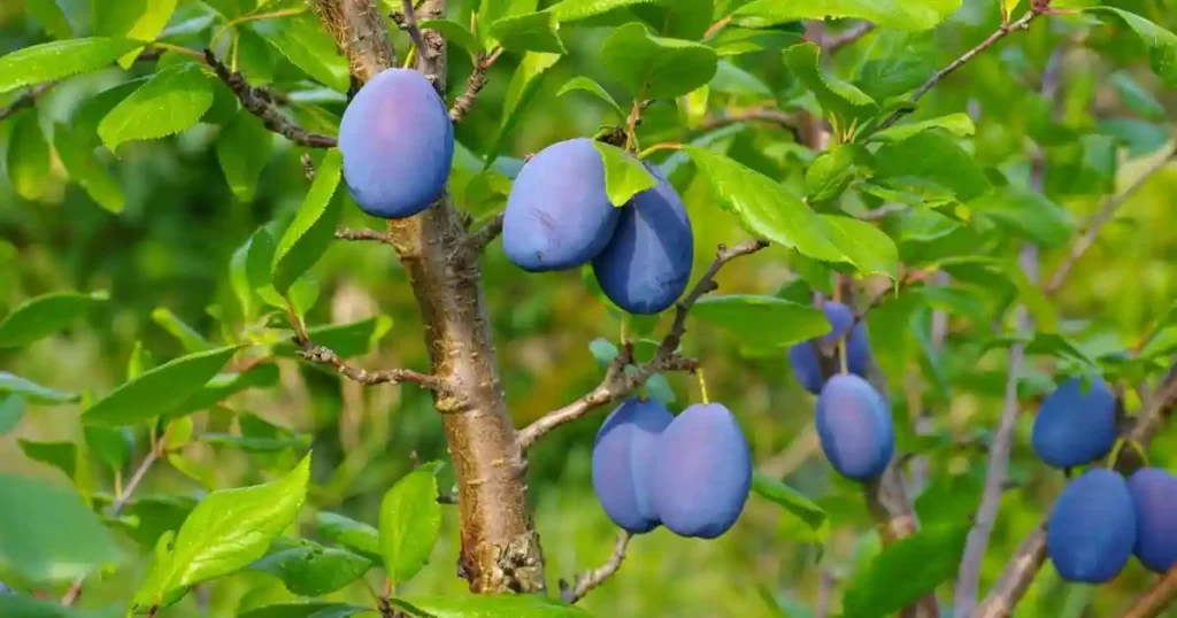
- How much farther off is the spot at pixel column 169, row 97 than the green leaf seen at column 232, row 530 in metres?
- 0.086 m
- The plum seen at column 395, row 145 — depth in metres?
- 0.557 m
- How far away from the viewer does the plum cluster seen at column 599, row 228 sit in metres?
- 0.571 m
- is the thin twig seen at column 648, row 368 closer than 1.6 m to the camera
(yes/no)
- Yes
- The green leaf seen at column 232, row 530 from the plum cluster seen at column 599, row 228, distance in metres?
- 0.136 m
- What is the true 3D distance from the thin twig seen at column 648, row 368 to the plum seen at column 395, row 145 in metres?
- 0.125 m
